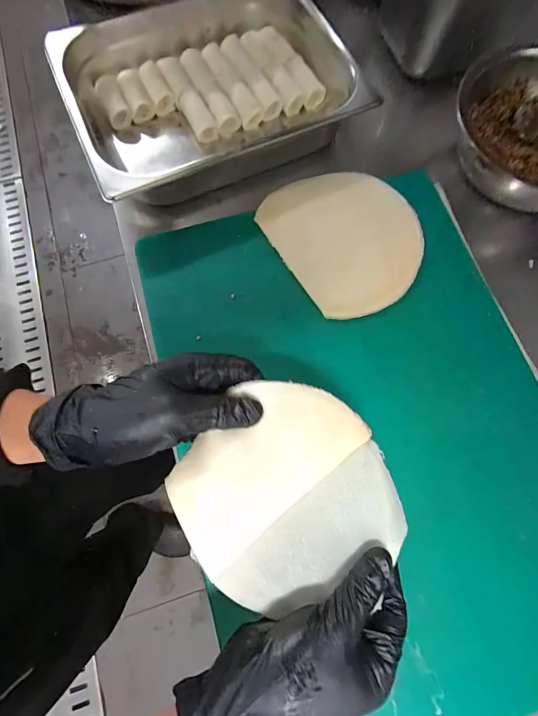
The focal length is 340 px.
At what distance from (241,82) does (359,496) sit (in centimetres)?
48.9

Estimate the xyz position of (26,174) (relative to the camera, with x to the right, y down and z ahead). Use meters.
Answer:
(-1.122, -0.850, 1.584)

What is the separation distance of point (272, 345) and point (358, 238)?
0.15 m

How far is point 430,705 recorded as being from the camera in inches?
10.31

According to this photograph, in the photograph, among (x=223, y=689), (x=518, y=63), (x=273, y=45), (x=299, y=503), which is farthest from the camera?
(x=273, y=45)

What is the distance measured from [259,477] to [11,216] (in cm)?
172.1

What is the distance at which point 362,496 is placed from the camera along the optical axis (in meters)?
0.26

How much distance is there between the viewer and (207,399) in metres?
0.22

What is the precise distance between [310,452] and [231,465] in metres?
0.06

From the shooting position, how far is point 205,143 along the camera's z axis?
444 mm

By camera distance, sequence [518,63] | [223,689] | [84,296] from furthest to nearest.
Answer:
[84,296] > [518,63] > [223,689]

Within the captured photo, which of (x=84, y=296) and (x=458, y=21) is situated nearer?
(x=458, y=21)

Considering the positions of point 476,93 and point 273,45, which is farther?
point 273,45

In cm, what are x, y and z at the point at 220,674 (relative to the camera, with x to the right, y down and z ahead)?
(-3.0, 19.2, 20.9)

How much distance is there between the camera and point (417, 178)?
41.5 centimetres

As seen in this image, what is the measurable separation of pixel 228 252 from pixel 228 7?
355 mm

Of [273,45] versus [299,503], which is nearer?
[299,503]

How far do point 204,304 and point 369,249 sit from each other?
185mm

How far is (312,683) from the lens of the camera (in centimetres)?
19.3

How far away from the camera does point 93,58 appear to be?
0.43m

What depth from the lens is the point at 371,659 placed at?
0.22 metres

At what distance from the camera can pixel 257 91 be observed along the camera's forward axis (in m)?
0.45

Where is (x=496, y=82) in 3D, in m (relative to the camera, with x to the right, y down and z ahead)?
(0.275, -0.334, 0.416)
